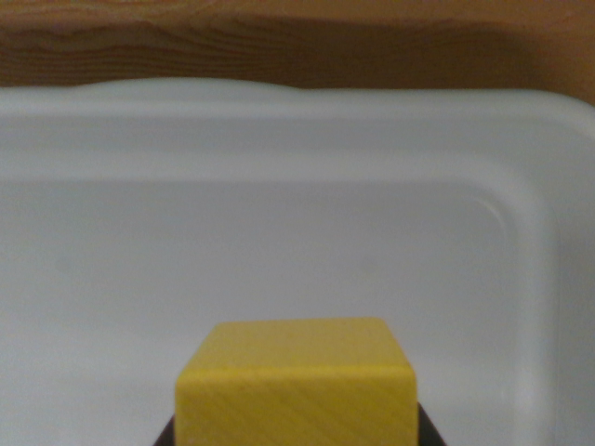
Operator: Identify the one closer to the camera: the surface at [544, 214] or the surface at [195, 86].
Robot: the surface at [195, 86]
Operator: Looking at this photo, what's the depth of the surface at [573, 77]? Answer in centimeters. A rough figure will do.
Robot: 47 cm
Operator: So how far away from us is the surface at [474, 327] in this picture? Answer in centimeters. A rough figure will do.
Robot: 47 cm
